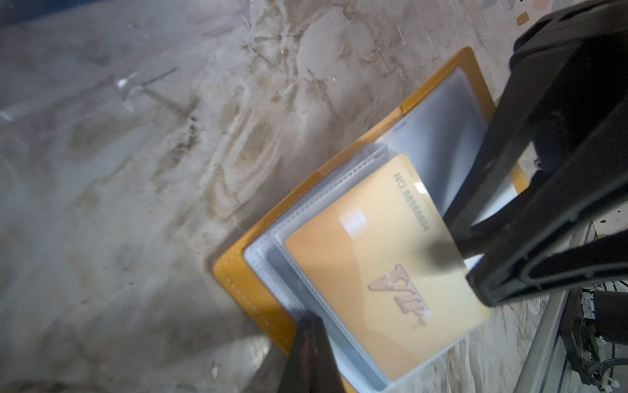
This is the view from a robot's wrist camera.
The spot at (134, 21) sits 8.6 cm from the camera.
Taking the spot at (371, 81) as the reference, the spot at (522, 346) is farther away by 5.2 cm.
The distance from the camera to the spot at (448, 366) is 15.0 cm.
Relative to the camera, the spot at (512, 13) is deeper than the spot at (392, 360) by 37.3 cm.
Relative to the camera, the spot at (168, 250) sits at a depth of 8.0 cm.
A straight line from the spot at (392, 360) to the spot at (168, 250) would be 9.6 cm long.
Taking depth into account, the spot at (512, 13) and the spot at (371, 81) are 56.4 cm apart.
